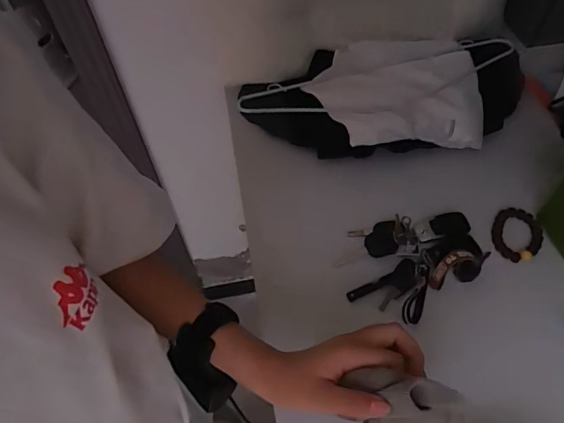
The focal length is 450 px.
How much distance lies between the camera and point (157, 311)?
38.6 cm

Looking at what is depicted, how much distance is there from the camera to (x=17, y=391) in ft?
0.735

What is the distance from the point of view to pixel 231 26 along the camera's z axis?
72.2 cm

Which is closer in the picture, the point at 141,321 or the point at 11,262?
the point at 11,262

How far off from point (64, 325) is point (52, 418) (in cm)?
4.7

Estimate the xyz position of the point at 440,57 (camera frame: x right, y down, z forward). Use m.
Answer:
(0.254, -0.246, 0.707)

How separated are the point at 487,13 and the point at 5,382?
2.764 feet

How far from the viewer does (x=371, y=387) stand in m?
0.330

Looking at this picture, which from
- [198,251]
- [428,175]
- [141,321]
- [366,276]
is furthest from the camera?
[198,251]

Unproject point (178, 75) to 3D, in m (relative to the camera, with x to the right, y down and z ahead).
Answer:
(-0.179, -0.237, 0.796)

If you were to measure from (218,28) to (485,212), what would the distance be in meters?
0.498

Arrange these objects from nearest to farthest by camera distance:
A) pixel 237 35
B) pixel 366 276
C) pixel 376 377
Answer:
pixel 376 377
pixel 366 276
pixel 237 35

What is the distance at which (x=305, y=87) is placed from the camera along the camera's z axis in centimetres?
69.6

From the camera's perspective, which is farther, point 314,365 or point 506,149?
point 506,149

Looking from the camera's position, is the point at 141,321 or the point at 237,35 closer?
the point at 141,321

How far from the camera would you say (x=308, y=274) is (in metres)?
0.592

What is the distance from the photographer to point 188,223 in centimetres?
87.8

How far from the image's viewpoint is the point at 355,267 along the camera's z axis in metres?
0.580

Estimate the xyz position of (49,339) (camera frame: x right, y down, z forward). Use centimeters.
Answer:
(-11.9, 6.6, 24.0)

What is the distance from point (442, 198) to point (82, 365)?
517 mm

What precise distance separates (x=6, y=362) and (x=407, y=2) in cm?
72.2

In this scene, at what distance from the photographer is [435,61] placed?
704 mm

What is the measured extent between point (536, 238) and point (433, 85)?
0.259m
